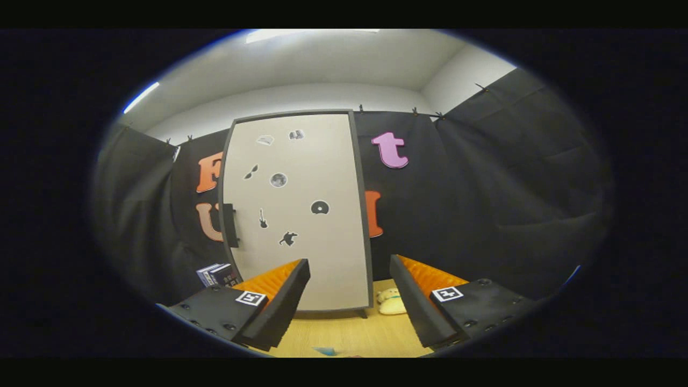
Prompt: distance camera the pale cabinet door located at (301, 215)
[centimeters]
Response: Somewhere near 45.1 cm.

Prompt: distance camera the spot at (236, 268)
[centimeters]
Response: Somewhere near 40.0 cm.

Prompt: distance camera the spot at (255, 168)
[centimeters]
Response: Somewhere near 46.2 cm.

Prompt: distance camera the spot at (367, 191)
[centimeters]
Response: Somewhere near 89.5 cm.

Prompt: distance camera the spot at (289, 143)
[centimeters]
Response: Somewhere near 48.9 cm.

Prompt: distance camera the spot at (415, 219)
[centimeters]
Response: Somewhere near 84.2 cm.

